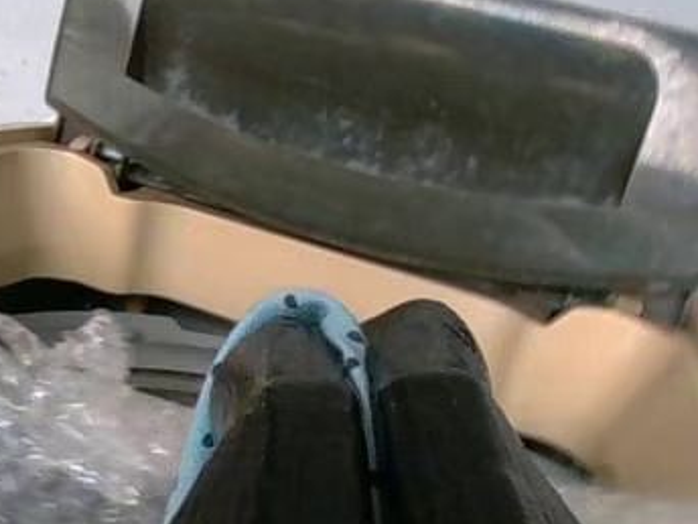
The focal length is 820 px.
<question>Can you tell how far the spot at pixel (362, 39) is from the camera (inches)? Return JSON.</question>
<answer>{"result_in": 18.7}</answer>
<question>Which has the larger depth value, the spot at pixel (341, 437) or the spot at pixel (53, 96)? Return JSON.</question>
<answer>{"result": "spot at pixel (53, 96)"}</answer>
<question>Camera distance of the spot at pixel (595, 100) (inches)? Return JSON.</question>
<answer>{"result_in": 17.7}</answer>
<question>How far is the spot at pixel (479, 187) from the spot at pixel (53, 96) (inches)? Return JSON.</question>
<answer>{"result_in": 10.4}</answer>
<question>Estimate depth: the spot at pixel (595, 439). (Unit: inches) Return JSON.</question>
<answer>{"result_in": 17.4}</answer>
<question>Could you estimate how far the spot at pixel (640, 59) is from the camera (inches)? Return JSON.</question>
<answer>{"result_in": 17.4}</answer>
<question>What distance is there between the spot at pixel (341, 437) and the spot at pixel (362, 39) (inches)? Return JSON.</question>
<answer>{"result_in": 16.9}</answer>
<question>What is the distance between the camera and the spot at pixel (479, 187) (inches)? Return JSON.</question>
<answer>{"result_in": 18.6}</answer>
